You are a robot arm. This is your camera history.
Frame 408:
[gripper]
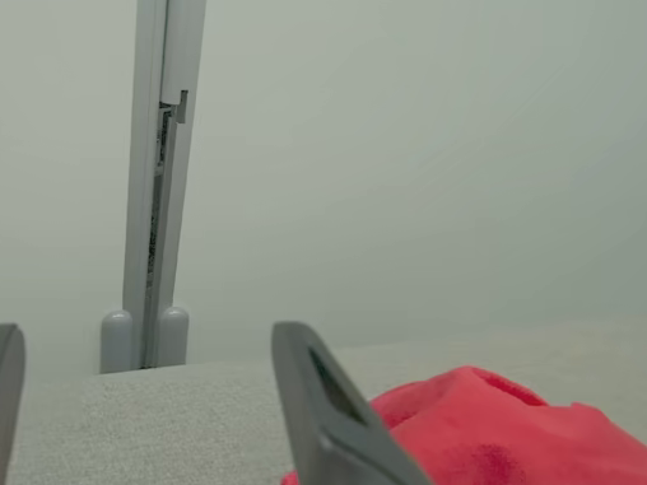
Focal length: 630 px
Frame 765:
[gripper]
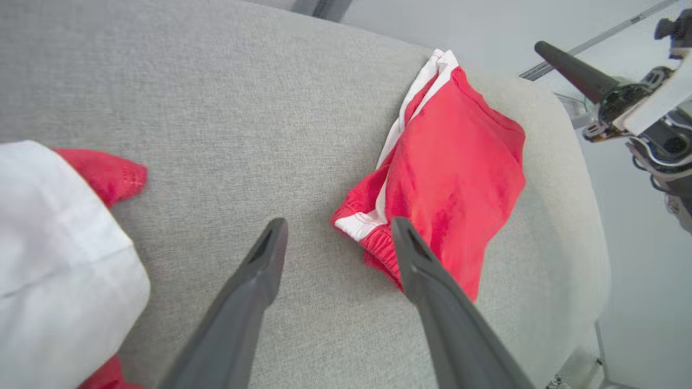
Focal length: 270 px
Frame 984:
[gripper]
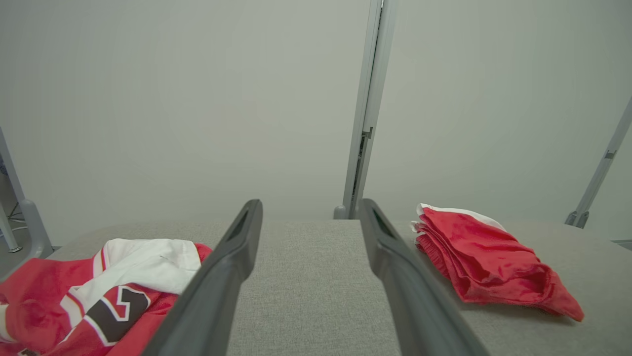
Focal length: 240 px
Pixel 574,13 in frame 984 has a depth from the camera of 66.3 centimeters.
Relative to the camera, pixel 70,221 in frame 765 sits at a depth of 10.7 centimeters.
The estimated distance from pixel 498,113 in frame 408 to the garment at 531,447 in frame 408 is 69.1 centimeters.
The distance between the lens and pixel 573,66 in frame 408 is 89.2 centimeters.
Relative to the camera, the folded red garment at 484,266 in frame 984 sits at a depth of 25.6 centimeters.
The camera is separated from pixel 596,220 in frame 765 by 52.1 centimeters.
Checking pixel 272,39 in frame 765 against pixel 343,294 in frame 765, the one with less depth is pixel 343,294 in frame 765.
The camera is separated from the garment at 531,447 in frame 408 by 22.7 centimeters.
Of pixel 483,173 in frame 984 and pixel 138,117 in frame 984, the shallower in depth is pixel 138,117 in frame 984.
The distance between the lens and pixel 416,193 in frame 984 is 80.5 centimeters.
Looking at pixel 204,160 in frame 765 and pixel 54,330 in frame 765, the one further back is pixel 204,160 in frame 765.
